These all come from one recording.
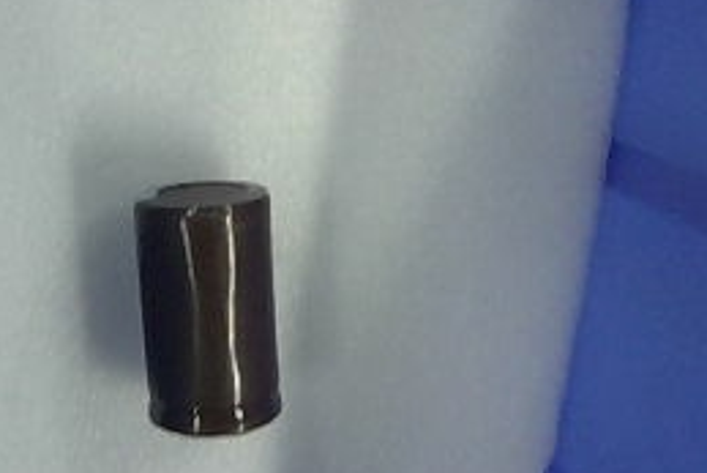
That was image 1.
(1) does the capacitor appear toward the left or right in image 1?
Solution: left
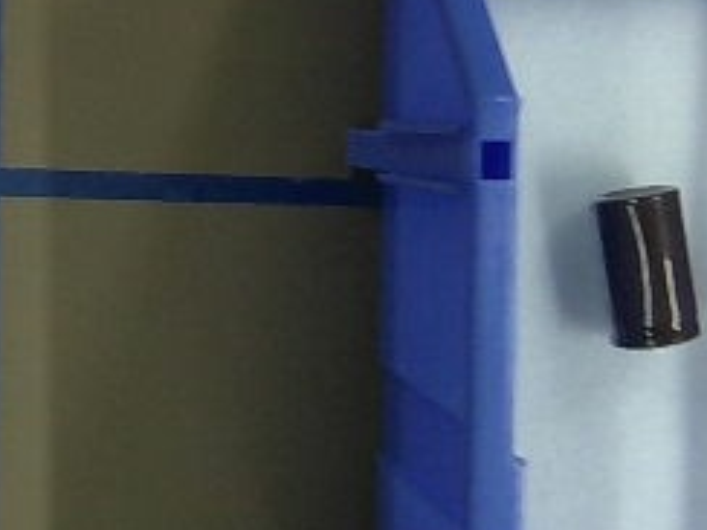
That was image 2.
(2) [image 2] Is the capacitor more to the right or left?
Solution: right
